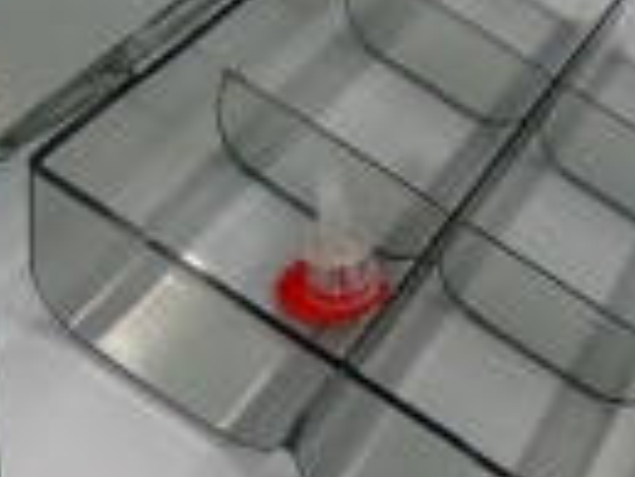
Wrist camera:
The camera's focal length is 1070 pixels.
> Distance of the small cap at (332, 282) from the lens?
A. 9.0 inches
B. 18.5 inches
A.
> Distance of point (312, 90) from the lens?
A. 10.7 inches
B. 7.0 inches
A.
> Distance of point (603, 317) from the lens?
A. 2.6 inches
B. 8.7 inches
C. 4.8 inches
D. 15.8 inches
B.
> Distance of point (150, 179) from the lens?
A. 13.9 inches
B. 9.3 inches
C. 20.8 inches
B.
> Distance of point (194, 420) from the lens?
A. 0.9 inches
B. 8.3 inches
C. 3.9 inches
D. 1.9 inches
B.
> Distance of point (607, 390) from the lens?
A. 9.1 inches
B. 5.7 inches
A.
